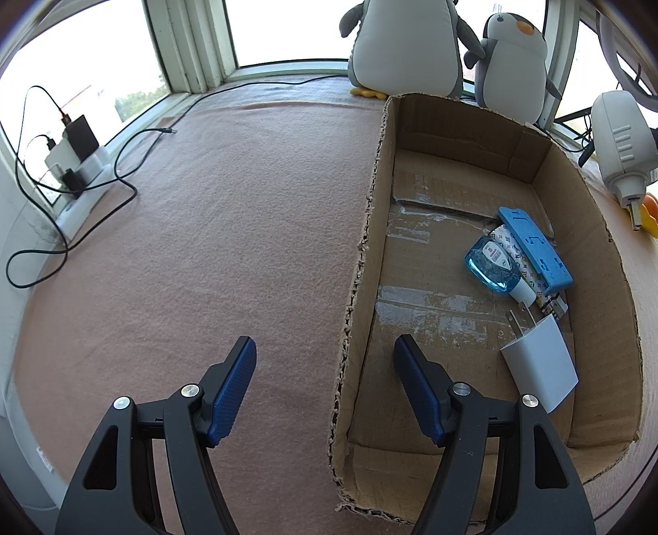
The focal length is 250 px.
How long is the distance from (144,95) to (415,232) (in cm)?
55.7

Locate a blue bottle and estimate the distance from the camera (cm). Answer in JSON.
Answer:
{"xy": [492, 266], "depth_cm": 12.8}

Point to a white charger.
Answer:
(541, 364)

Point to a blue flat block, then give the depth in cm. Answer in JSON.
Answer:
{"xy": [535, 249], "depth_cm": 13.1}

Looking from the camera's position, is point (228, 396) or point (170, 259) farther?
point (170, 259)

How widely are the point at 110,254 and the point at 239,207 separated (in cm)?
14.3

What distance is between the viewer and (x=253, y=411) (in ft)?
0.38

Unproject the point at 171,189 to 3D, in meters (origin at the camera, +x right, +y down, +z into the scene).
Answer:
(-0.157, -0.086, 0.216)

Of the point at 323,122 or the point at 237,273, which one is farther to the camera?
the point at 323,122

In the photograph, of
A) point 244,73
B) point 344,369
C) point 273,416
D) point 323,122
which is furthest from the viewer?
point 244,73

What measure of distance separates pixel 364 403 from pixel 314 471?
4.4 cm

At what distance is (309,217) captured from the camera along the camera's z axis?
17.9 cm

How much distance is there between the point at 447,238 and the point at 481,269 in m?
0.04

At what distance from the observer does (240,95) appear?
350 millimetres

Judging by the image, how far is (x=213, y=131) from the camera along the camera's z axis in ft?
0.91

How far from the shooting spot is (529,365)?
8.9 centimetres

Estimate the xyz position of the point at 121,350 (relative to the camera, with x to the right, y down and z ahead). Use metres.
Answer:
(-0.145, 0.055, 0.131)

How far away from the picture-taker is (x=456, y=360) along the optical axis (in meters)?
0.12

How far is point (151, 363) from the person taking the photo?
128mm

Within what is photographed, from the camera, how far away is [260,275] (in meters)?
0.16
